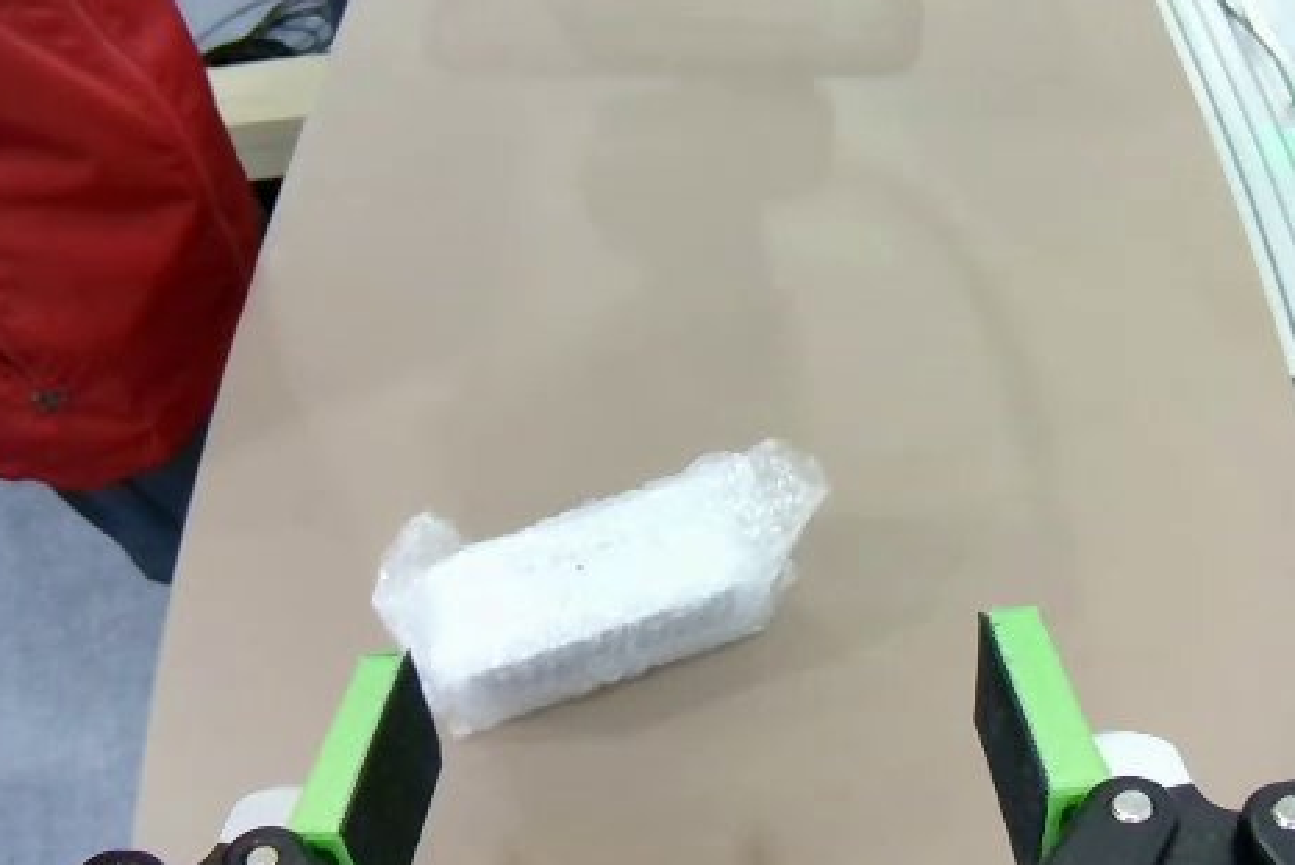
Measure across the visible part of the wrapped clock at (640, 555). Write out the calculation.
Real size: about 17.7 cm
Edge pixels: (399, 642), (825, 490)
Size in pixels = sqrt((825 - 399)^2 + (642 - 490)^2) = 452 px
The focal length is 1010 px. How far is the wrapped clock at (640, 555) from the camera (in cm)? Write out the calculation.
Distance from the camera = focal length * real size / size in pixels = 1010 * 17.7 / 452 = 39.6 cm
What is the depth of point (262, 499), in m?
0.488
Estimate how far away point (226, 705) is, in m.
0.434
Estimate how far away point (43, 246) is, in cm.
52.2
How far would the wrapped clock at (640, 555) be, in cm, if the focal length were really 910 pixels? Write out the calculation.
Distance from the camera = focal length * real size / size in pixels = 910 * 17.7 / 452 = 35.6 cm
